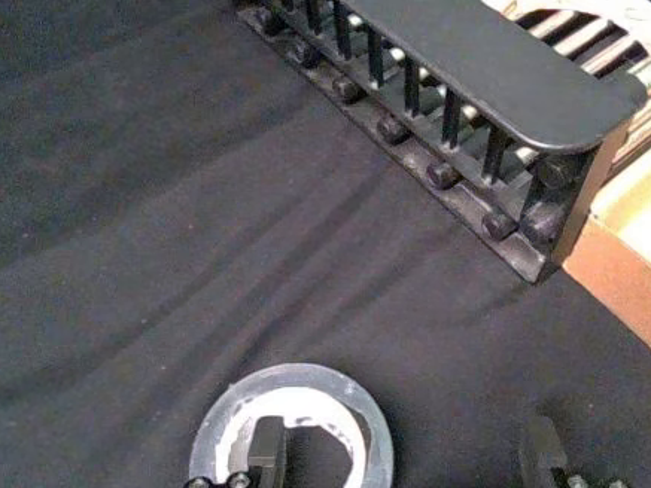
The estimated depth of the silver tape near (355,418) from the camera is 6.8 in.
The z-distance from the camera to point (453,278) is 8.7 in.
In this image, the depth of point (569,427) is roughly 7.3 in.
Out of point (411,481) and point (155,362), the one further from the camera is point (155,362).
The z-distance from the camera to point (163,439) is 8.0 in.
